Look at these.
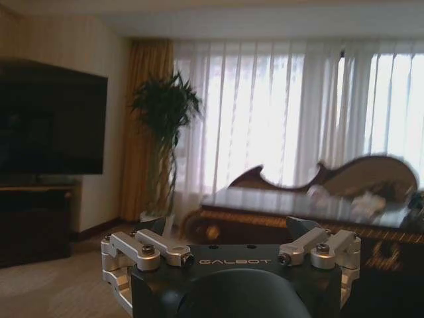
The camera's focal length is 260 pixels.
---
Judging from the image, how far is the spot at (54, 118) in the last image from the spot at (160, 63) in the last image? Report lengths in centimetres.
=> 144 cm
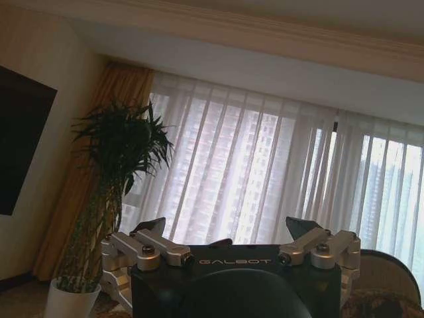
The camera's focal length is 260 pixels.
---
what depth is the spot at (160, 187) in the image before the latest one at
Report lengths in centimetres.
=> 252 cm
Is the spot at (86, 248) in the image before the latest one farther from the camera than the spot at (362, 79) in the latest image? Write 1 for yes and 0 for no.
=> 1
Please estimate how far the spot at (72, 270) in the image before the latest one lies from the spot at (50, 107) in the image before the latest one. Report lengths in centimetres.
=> 132 cm
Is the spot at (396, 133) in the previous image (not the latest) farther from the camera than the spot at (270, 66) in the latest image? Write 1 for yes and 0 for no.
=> 1
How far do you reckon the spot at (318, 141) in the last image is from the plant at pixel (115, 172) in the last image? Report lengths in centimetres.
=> 193 cm
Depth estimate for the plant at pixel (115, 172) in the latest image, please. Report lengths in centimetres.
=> 190 cm
